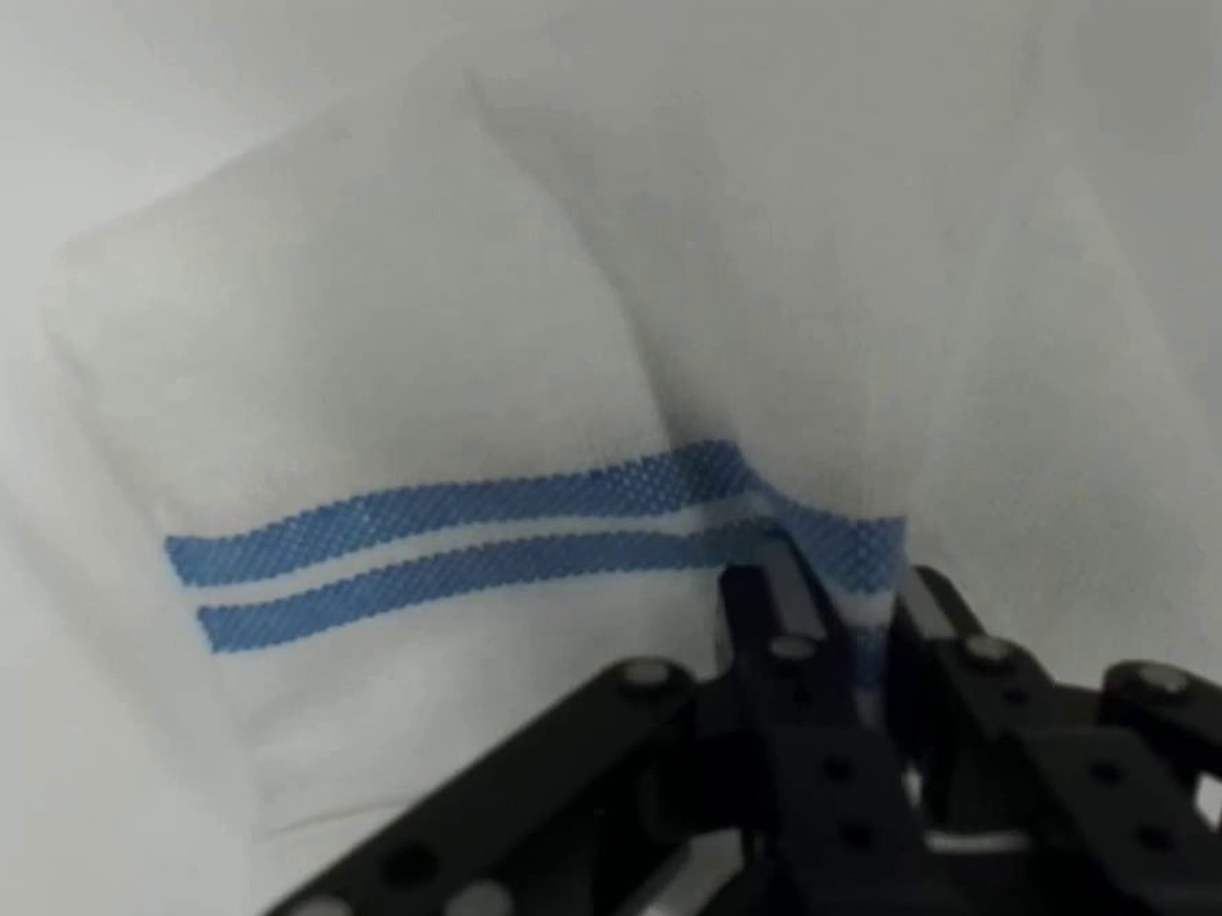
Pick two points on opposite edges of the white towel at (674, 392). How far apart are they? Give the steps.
Physical size ≈ 17.9 cm
Endpoints: (151, 521), (1131, 281)
Size in pixels = sqrt((1131 - 151)^2 + (521 - 281)^2) = 1009 px
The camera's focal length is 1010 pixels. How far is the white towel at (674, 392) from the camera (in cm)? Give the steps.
Distance from the camera = focal length * physical size / size in pixels = 1010 * 17.9 / 1009 = 17.9 cm
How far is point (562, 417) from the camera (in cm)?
17.8
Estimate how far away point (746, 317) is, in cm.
16.9
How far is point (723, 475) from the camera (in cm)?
18.0
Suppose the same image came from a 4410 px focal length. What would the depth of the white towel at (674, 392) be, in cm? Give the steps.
Distance from the camera = focal length * physical size / size in pixels = 4410 * 17.9 / 1009 = 78.2 cm
